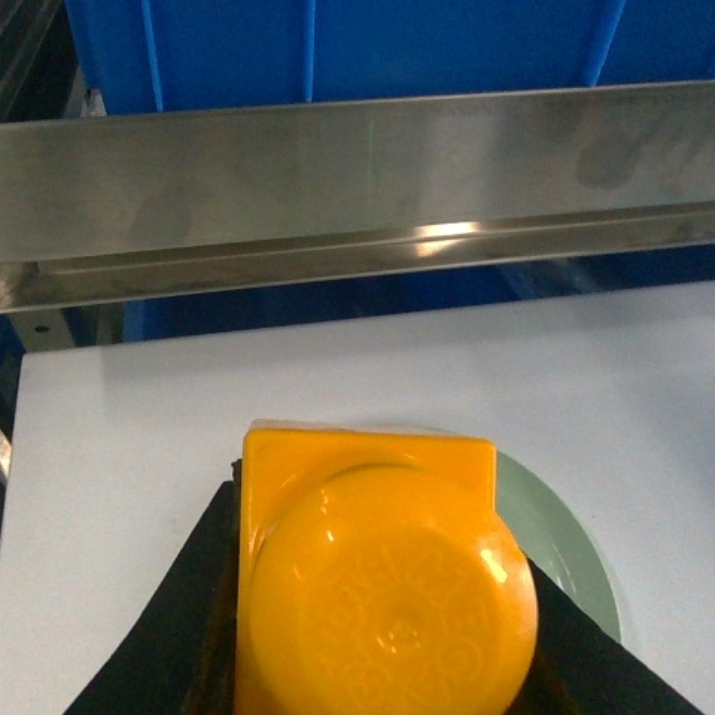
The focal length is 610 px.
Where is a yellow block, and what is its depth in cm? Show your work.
Pixel: (388, 602)
Edge pixels: (240, 568), (531, 576)
Size in pixels = sqrt((531 - 240)**2 + (576 - 568)**2) = 291 px
Physical size ~ 3.1 cm
Depth = focal length * physical size / size in pixels = 610 * 3.1 / 291 = 6.5 cm
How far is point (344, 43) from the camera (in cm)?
25.8
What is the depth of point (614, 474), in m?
0.366
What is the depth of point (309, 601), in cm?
6.3
